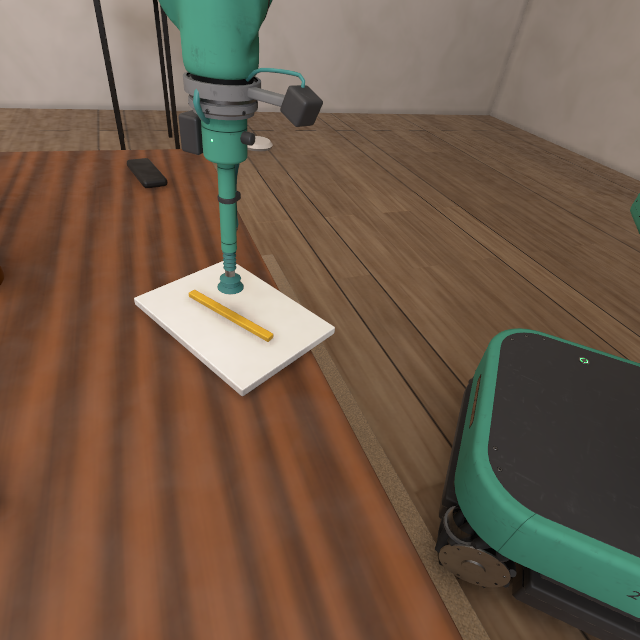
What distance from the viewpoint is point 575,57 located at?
10.032 ft

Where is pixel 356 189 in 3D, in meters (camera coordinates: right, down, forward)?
(0.188, -0.671, 2.156)

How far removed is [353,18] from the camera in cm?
294.8

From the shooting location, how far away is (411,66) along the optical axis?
3312 millimetres

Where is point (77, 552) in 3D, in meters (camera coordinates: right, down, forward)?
(-0.190, 0.182, 0.329)

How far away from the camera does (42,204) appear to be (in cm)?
74.9

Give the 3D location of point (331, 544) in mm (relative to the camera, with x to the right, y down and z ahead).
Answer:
(10, 189, 354)

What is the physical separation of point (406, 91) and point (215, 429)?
12.076 feet

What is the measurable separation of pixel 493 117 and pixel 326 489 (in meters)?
4.258

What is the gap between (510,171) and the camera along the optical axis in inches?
104.54

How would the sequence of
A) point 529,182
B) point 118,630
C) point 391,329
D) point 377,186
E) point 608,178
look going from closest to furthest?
point 118,630 → point 391,329 → point 377,186 → point 529,182 → point 608,178

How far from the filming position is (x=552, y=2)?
315.1cm

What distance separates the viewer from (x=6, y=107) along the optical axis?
2.550 m

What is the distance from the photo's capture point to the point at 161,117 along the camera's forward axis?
274.2cm

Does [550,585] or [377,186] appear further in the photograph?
[377,186]

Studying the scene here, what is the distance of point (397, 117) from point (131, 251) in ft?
10.816

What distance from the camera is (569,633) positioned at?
2.379 ft

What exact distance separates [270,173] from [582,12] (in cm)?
264.9

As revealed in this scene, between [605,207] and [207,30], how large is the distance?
104.45 inches

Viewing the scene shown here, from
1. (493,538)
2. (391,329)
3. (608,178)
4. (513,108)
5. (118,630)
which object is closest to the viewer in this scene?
(118,630)

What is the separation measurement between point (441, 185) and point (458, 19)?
1.834 metres

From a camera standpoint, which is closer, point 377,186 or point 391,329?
point 391,329

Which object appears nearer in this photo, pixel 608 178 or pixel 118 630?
pixel 118 630
